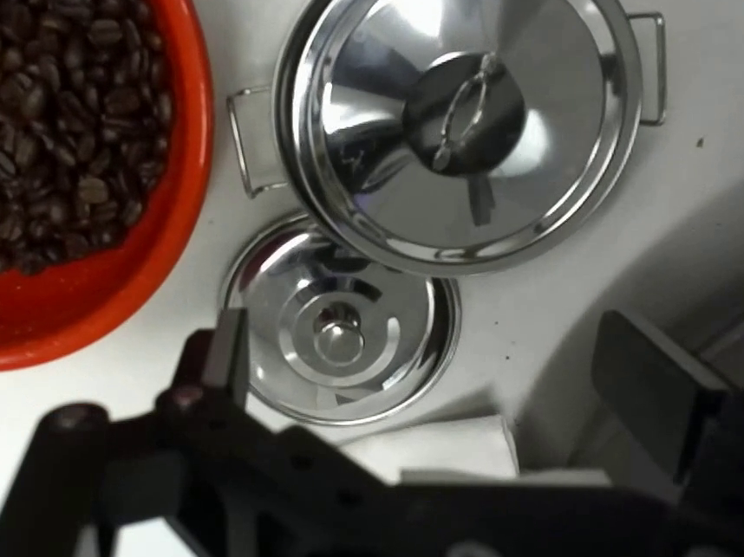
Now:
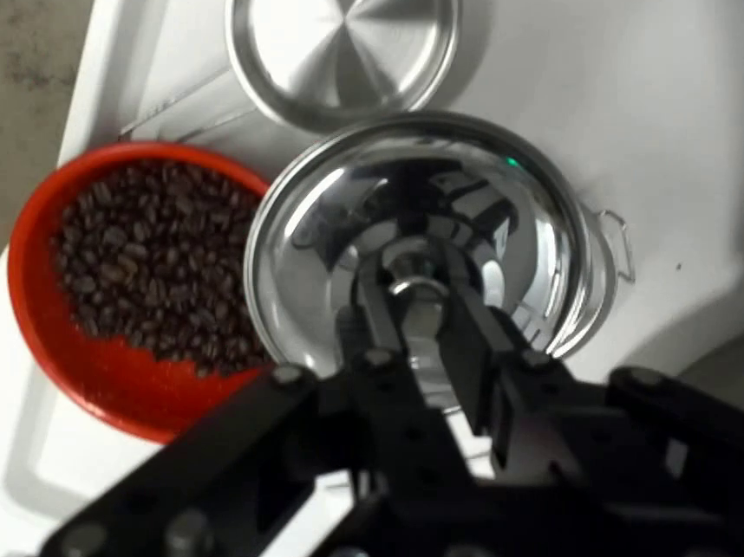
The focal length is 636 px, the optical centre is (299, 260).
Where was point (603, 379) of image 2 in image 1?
[581, 311]
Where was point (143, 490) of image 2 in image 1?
on the gripper
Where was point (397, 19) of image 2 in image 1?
out of view
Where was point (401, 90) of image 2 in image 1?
out of view
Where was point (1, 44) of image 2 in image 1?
out of view
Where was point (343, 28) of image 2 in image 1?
out of view
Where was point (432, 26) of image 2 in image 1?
out of view
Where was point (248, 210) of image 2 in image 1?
out of view
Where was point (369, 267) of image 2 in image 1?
moved
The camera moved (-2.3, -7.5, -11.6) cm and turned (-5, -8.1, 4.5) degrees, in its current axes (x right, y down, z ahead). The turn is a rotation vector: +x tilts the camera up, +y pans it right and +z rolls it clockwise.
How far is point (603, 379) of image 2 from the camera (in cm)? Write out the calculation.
Same point in image 1: (581, 311)
Lens distortion: small
Corrected for the turn = (581, 311) rotated by (5, 8.1, -4.5) degrees = (697, 229)
Disparity in y = 229 - 379 = -150 px
Pixels from centre = 229 - 260 = -31 px
Depth = (focal length · move down - pixels from centre · move ahead) / disparity = (636 · (-7.5) - (-31) · (-11.6)) / (-150) = (-4770 - 359.6) / (-150) = -5129.6 / (-150) = 34.2 cm
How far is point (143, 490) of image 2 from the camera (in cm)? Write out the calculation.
Same point in image 1: it moves with the camera, so can't triangulate
Depth ≈ 9.1 cm
